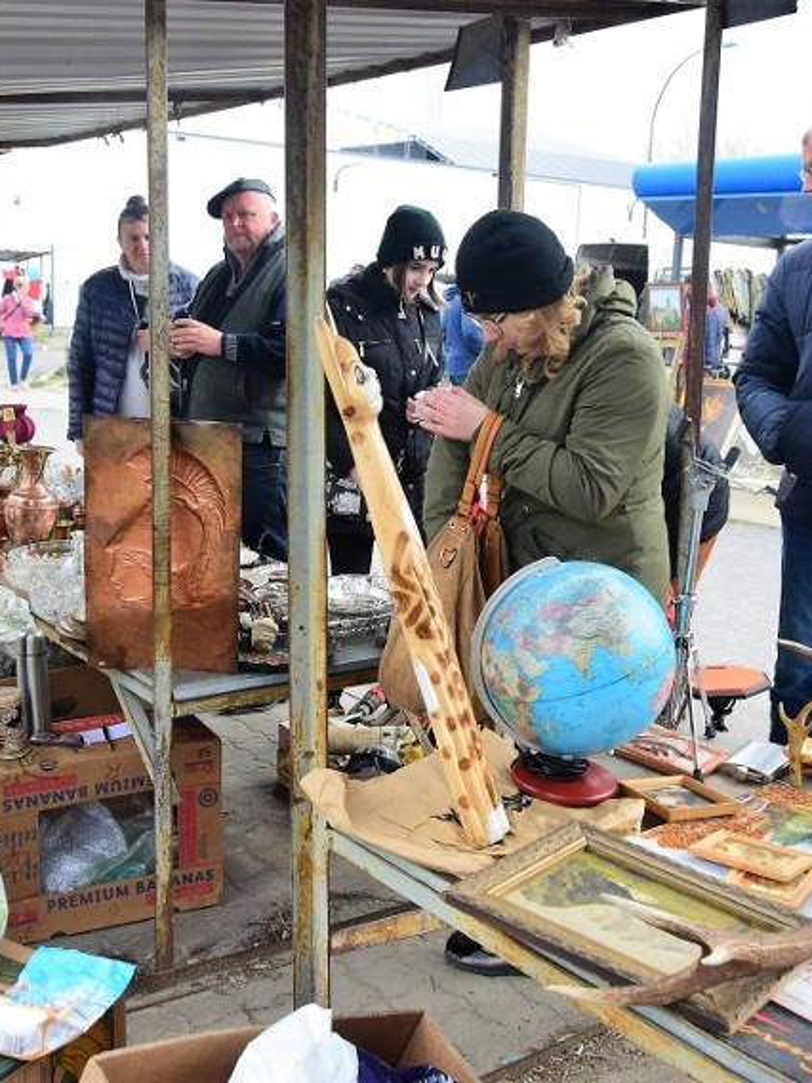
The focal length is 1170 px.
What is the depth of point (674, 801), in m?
2.13
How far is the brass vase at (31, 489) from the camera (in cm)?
417.2
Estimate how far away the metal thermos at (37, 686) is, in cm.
344.5
